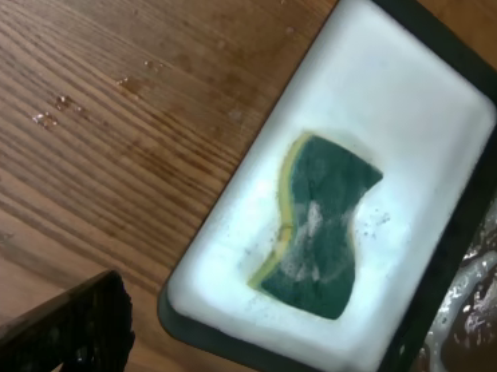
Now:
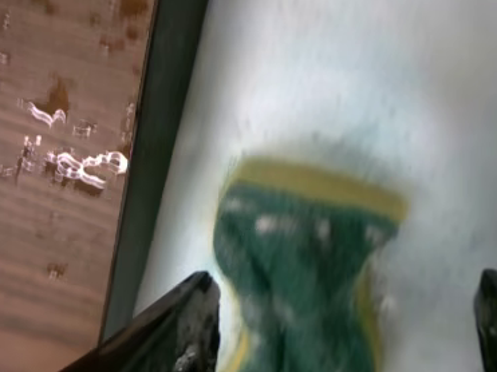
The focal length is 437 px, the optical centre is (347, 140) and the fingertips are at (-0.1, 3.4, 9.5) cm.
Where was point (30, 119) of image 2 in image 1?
[146, 124]
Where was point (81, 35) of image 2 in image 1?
[199, 86]
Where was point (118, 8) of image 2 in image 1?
[224, 78]
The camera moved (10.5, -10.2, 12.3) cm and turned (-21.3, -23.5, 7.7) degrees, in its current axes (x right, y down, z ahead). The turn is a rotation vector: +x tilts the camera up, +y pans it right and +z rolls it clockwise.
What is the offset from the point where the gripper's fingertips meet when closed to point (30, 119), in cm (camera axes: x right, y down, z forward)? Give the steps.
Same point in image 1: (146, 124)
Lens distortion: small
Corrected for the turn = (146, 124) rotated by (21.3, 23.5, -7.7) degrees = (321, -25)
Disparity in x = 321 − 30 = 291 px
Pixels from centre = 321 − 347 = -26 px
Depth = (focal length × move right − pixels from centre × move ahead) / disparity = (437 × 10.5 − (-26) × 12.3) / 291 = (4588.5 − (-319.8)) / 291 = 4908.3 / 291 = 16.9 cm
Right of the camera ≈ -12.5 cm
Down from the camera ≈ -0.8 cm
From the fingertips = (right, down, depth) − fingertips = (-12.5, -0.8, 16.9) − (-0.1, 3.4, 9.5) = (-12.4, -4.2, 7.4) cm
Between the fingers? no
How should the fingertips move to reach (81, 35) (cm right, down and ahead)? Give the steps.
Same point in image 1: (199, 86)
Lens distortion: small
Corrected for the turn = (199, 86) rotated by (21.3, 23.5, -7.7) degrees = (361, -78)
Disparity in x = 361 − 81 = 280 px
Pixels from centre = 361 − 347 = 14 px
Depth = (focal length × move right − pixels from centre × move ahead) / disparity = (437 × 10.5 − 14 × 12.3) / 280 = (4588.5 − 172.2) / 280 = 4416.3 / 280 = 15.8 cm
Right of the camera ≈ -9.8 cm
Down from the camera ≈ -3.8 cm
From the fingertips = (right, down, depth) − fingertips = (-9.8, -3.8, 15.8) − (-0.1, 3.4, 9.5) = (-9.7, -7.2, 6.3) cm
Between the fingers? no
